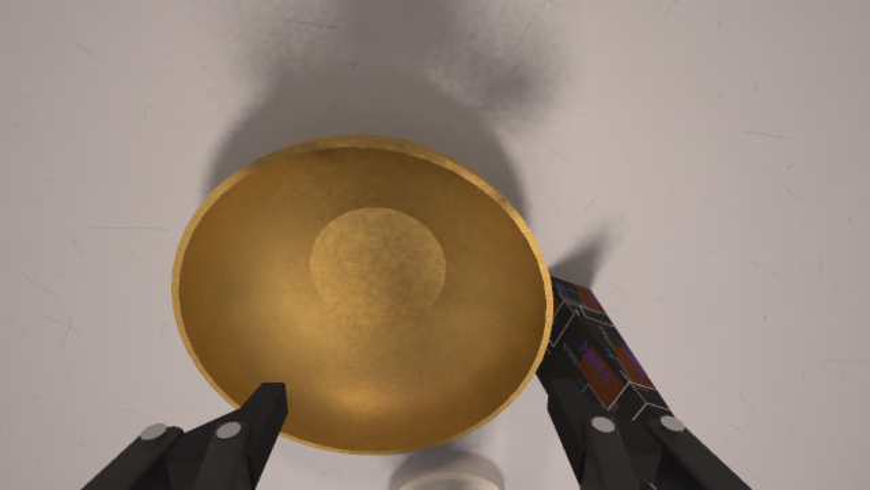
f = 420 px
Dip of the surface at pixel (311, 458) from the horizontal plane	0°
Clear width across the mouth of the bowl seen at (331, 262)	17 centimeters
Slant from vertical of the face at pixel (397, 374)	53°
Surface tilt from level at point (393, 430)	81°
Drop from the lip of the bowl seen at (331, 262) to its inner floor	5 centimeters
